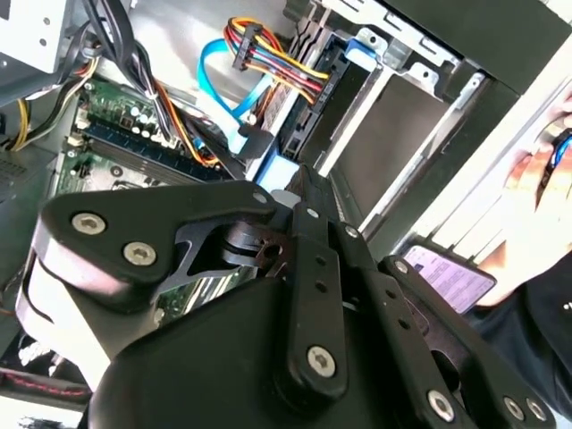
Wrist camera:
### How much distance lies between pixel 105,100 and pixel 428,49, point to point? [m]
0.279

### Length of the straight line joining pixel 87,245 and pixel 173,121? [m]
0.233

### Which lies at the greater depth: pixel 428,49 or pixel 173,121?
pixel 173,121

